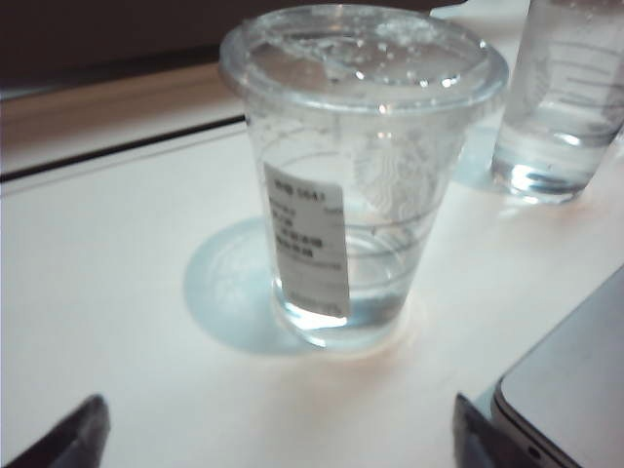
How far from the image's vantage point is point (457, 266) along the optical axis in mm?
261

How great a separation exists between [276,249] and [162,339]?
3.06 inches

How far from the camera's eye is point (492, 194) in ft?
1.058

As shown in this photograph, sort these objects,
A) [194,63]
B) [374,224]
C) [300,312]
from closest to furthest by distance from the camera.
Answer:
[374,224] → [300,312] → [194,63]

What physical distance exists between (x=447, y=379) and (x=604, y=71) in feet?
0.660

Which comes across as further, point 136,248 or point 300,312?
point 136,248

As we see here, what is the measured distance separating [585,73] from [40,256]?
1.082ft

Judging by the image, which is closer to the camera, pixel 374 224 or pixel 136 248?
pixel 374 224

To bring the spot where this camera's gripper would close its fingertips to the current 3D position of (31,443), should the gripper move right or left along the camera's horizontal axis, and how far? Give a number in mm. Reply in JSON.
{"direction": "left", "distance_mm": 102}

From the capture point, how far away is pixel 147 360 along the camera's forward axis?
0.661ft

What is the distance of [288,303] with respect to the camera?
202mm

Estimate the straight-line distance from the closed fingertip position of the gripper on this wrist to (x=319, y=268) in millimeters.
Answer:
81

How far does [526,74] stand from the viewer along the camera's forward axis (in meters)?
0.277

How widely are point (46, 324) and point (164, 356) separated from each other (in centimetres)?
6.3

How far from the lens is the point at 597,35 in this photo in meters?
0.244

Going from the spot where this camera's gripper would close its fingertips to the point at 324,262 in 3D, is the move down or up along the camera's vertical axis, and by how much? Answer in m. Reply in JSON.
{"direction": "up", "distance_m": 0.027}

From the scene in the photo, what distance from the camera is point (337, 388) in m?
0.195

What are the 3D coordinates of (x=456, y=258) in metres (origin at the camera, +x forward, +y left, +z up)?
(0.267, -0.082, -0.014)

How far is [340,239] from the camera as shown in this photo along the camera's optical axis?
160 millimetres

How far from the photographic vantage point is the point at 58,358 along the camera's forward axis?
0.656 ft

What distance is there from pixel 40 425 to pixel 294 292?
4.45 inches

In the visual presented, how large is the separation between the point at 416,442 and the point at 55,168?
0.987 ft

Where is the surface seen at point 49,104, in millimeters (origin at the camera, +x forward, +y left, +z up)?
(402, 245, 118)

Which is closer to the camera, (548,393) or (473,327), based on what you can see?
(548,393)

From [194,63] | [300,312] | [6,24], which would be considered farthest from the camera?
[194,63]

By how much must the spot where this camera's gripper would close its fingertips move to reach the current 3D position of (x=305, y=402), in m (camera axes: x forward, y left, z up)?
(0.094, -0.003, -0.033)

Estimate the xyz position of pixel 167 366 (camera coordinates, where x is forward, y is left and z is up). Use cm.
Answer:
(20.0, 6.9, -5.9)
